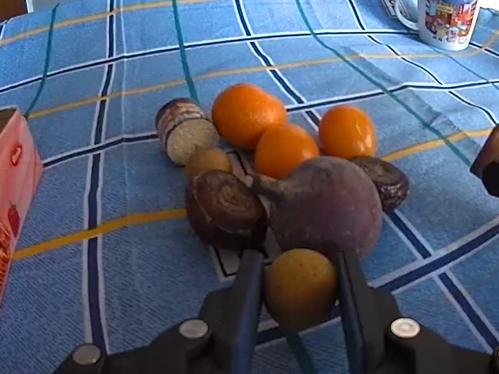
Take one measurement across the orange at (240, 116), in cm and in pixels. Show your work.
Physical size ≈ 3.8 cm
Edges: (220, 134), (268, 93)
Size in pixels = √((268 - 220)² + (134 - 93)²) = 63 px
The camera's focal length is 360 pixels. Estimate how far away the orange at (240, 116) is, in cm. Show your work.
Distance = focal length · physical size / size in pixels = 360 · 3.8 / 63 = 21.7 cm
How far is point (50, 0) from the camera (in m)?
2.600
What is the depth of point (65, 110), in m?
0.251
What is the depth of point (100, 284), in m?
0.136
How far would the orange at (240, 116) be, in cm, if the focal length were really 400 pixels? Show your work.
Distance = focal length · physical size / size in pixels = 400 · 3.8 / 63 = 24.1 cm
